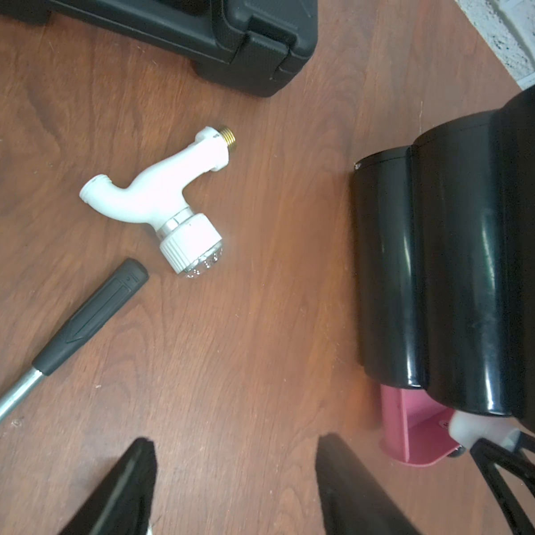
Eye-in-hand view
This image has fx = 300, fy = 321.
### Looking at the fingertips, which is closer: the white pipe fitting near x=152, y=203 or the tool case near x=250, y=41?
the white pipe fitting

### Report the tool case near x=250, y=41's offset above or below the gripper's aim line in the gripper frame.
12.4 cm up

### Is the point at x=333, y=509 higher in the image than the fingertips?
no

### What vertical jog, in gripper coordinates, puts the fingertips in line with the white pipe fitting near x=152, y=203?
4.1 cm up

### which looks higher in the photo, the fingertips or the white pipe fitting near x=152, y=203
the white pipe fitting near x=152, y=203

